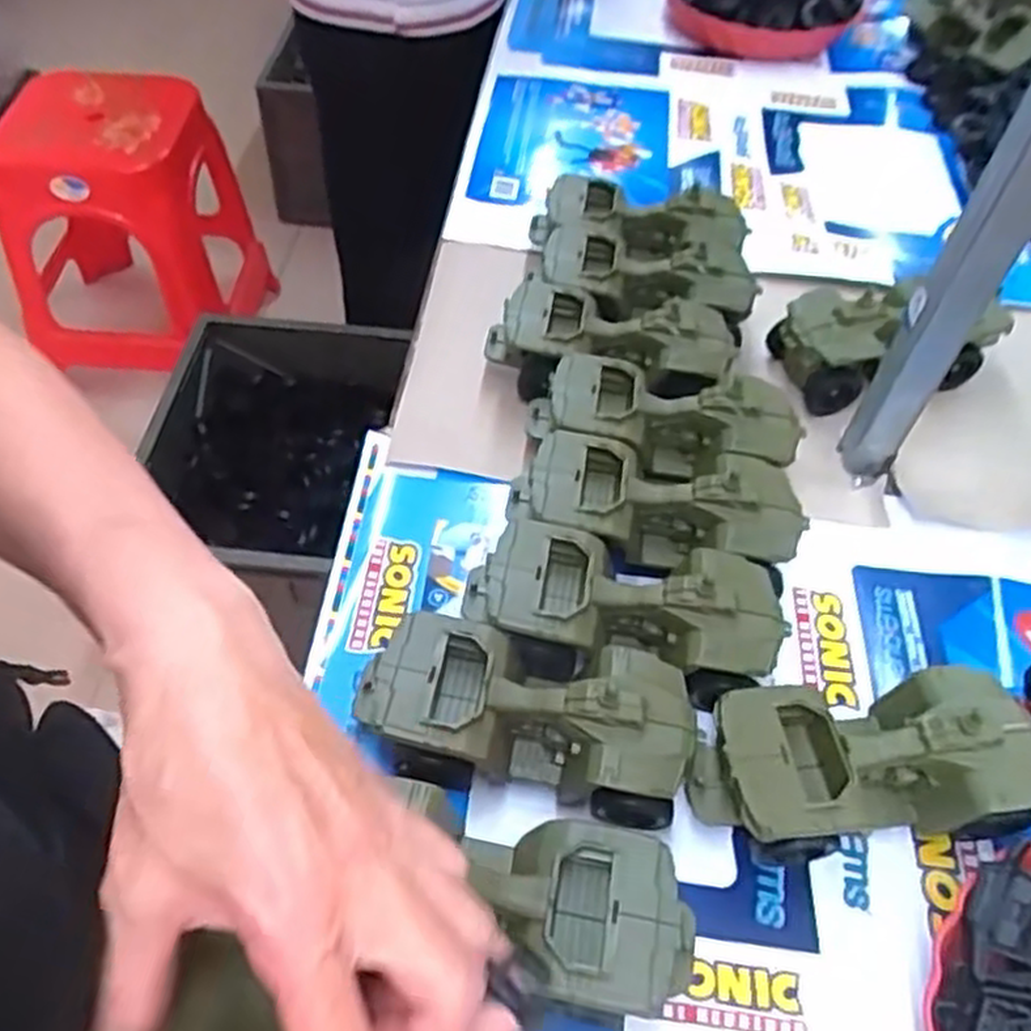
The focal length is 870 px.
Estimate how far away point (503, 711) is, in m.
0.46
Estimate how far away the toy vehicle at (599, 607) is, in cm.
54.5
